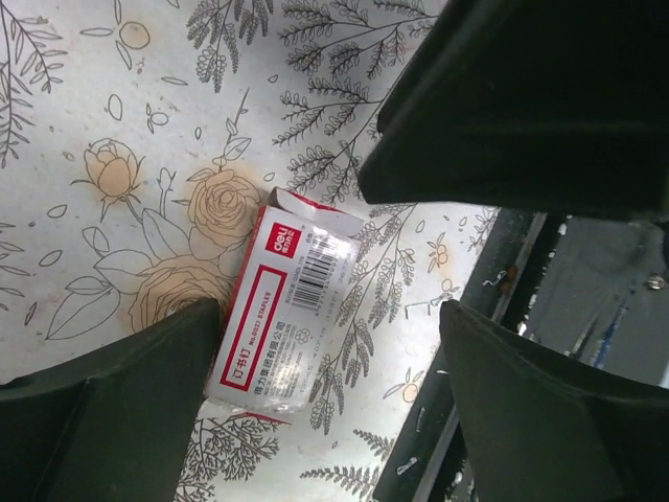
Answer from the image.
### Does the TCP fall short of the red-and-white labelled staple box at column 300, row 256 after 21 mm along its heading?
no

